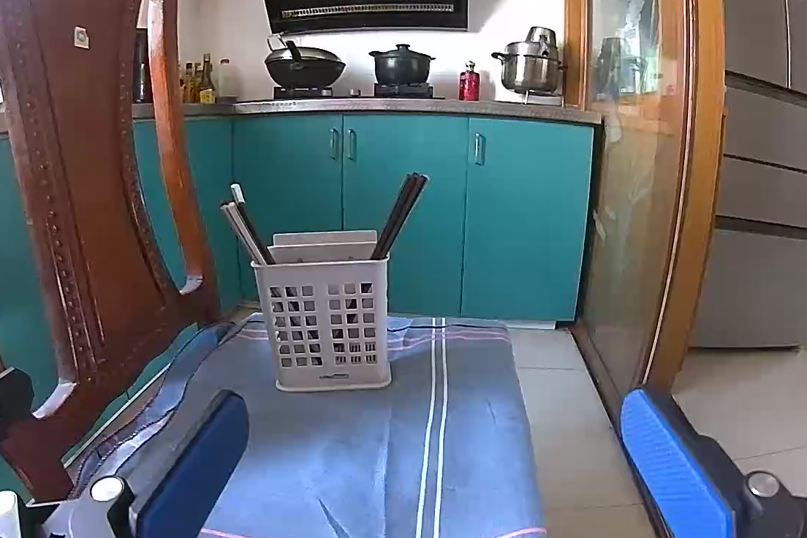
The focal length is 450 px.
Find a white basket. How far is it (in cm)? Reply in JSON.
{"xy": [324, 308], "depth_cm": 46.2}
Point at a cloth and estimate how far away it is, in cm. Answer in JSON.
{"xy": [377, 526], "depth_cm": 30.2}
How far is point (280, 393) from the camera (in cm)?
47.7
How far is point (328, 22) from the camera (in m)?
1.719
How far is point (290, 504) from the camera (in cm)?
31.7
